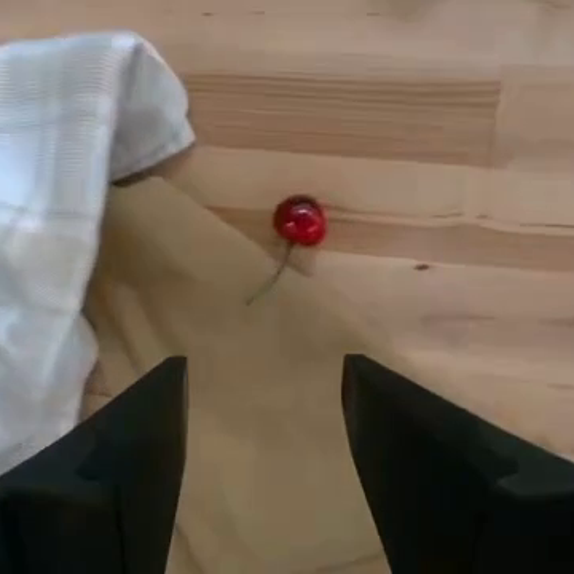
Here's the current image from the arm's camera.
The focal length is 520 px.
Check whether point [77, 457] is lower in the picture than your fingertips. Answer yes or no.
Yes.
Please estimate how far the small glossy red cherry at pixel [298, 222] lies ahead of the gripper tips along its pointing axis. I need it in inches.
Approx. 5.2 inches.
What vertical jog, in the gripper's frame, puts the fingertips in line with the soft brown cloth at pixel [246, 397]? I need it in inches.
3.3 inches down.
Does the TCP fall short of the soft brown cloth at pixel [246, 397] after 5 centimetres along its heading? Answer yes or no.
Yes.
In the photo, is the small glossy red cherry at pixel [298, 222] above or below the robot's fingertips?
Above.
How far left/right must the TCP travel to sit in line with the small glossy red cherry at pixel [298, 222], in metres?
0.023 metres right.
